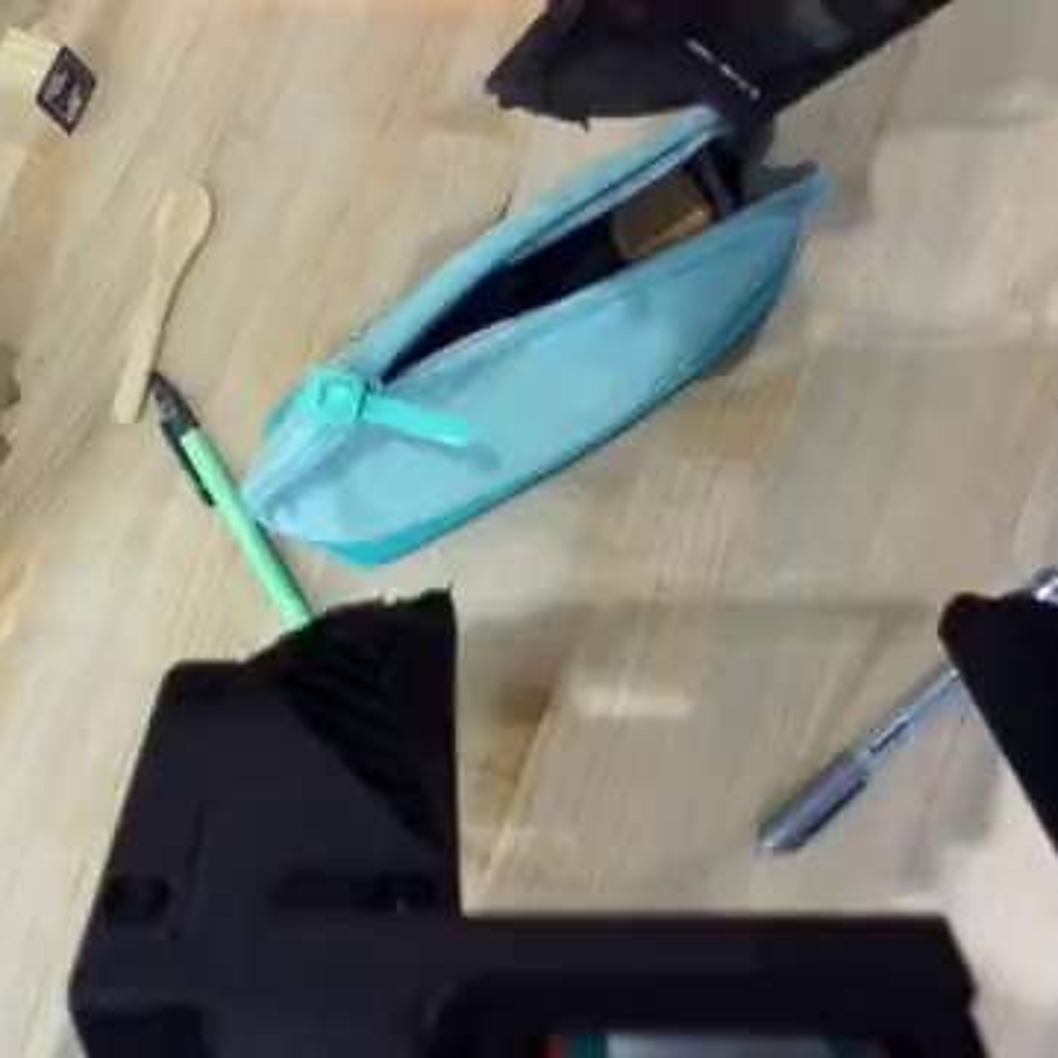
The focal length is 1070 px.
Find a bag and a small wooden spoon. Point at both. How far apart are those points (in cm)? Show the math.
Bag: at (471, 395), depth ≈ 35.3 cm
Small wooden spoon: at (183, 216), depth ≈ 47.4 cm
Gap in the image plane ≈ 15.8 cm
Depth gap = 47.4 − 35.3 = 12.1 cm
Straight-line distance = √(gap in the image plane² + depth gap²) = √(15.8² + 12.1²) = 19.9 cm
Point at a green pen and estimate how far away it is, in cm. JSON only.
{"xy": [183, 430], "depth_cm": 45.3}
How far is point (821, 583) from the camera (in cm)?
40.0
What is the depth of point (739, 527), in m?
0.41
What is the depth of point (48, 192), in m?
0.49
